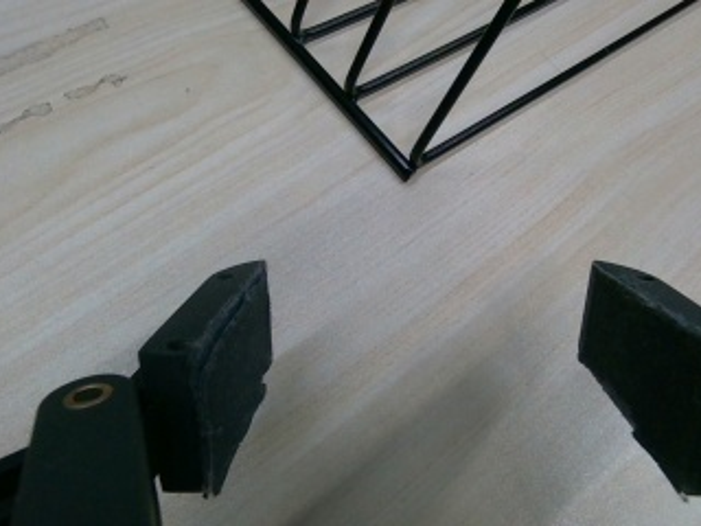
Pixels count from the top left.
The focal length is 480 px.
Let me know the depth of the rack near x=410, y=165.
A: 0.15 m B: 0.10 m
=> A
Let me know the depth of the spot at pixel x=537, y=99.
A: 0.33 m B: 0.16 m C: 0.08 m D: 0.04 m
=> B
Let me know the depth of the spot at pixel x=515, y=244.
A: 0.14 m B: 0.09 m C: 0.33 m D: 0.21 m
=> A
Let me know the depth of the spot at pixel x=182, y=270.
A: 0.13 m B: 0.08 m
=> A
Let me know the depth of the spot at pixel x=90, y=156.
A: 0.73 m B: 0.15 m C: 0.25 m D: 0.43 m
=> B
